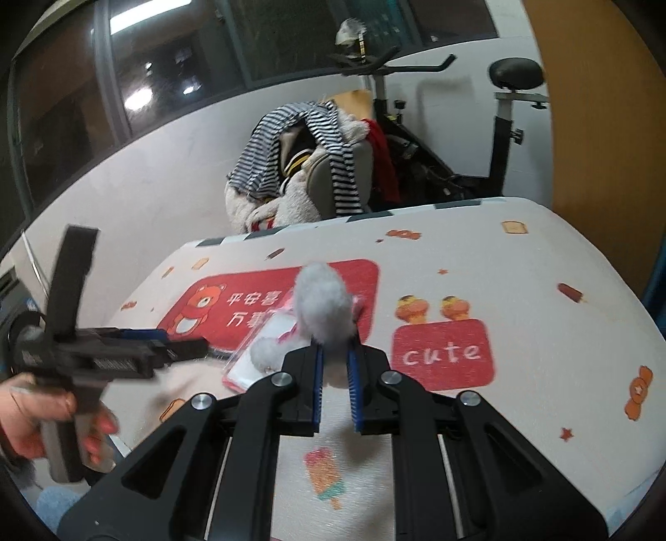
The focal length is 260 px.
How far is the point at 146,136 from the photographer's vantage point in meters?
0.805

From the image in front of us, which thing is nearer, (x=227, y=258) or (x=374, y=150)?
(x=227, y=258)

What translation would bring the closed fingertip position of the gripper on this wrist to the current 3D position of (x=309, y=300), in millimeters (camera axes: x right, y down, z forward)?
(-10, -24, -33)

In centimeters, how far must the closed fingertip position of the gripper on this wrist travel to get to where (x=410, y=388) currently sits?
6.4

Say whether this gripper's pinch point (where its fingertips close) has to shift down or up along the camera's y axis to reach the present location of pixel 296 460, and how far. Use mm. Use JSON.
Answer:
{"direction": "down", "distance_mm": 115}

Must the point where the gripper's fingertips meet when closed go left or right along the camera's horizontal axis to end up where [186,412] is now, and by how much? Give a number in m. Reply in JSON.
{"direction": "left", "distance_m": 0.043}

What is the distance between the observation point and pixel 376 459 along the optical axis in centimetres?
14.4

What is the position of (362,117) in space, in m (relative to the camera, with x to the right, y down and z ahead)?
(0.104, -0.539, 0.811)

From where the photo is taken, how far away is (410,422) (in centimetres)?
5.5

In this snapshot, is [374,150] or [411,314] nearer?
[411,314]

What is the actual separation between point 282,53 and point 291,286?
5.170 feet

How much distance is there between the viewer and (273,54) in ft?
3.687

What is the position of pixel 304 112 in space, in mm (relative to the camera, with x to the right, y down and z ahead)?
(-98, -521, 748)

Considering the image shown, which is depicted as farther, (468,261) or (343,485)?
(468,261)

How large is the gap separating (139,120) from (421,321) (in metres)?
1.470

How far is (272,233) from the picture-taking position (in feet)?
1.926

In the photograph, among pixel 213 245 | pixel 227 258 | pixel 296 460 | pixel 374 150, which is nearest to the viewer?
pixel 296 460

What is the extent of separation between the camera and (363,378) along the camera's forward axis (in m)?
0.077

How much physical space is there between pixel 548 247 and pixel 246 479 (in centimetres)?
40.3

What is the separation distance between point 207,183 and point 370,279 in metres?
1.029

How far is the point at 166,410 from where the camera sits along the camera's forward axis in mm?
217

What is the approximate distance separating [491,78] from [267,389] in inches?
37.32

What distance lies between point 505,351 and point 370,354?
0.170 metres

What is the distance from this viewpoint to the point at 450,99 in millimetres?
914

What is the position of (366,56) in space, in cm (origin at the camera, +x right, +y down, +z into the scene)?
(15.9, -102.6, 93.0)

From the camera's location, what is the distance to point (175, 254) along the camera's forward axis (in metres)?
0.662

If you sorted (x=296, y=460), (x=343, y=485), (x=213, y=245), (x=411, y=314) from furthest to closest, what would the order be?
(x=213, y=245) > (x=411, y=314) > (x=296, y=460) > (x=343, y=485)
